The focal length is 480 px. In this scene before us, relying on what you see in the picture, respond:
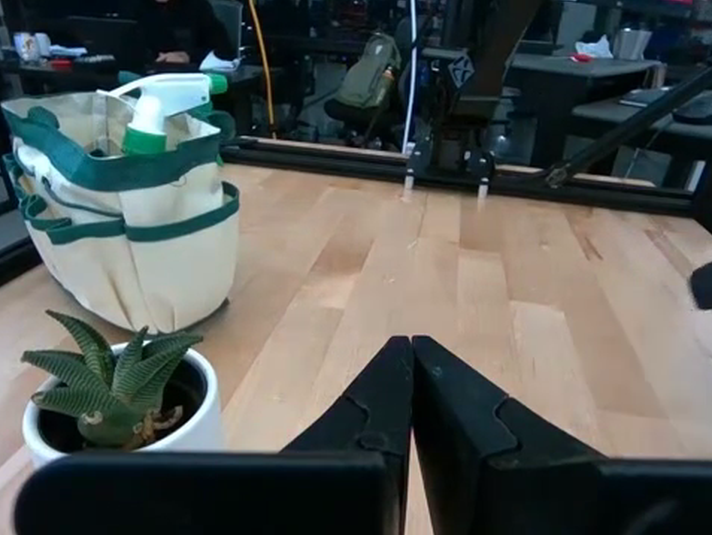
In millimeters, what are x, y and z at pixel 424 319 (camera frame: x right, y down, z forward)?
(59, 44, 416)

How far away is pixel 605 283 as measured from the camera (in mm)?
494

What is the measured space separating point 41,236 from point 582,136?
1.150m

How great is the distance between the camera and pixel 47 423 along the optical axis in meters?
0.201

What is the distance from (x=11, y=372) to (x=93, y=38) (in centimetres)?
256.7

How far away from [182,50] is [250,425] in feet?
8.599

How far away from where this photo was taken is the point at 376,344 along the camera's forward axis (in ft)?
1.243

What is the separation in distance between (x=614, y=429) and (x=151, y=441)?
28.1cm

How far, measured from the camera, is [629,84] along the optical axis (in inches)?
52.65

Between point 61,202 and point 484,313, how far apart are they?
0.330 m

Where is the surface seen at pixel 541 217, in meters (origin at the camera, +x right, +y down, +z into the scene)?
(0.252, -0.068, 0.653)

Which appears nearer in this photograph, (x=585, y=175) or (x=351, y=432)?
(x=351, y=432)

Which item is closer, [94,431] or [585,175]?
[94,431]

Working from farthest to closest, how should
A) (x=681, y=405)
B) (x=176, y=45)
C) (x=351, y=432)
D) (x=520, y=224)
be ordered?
(x=176, y=45)
(x=520, y=224)
(x=681, y=405)
(x=351, y=432)

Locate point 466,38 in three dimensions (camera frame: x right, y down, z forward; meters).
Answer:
(0.148, -0.307, 0.644)

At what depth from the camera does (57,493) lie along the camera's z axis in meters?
0.036

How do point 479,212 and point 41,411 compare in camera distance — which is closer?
point 41,411

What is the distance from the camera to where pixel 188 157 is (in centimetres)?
28.6

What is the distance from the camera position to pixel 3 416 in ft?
0.958

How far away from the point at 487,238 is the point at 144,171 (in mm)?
415

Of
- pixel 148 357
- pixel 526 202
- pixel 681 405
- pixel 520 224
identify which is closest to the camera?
pixel 148 357

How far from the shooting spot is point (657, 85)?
1.457 meters

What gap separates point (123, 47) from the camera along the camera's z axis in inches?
90.73
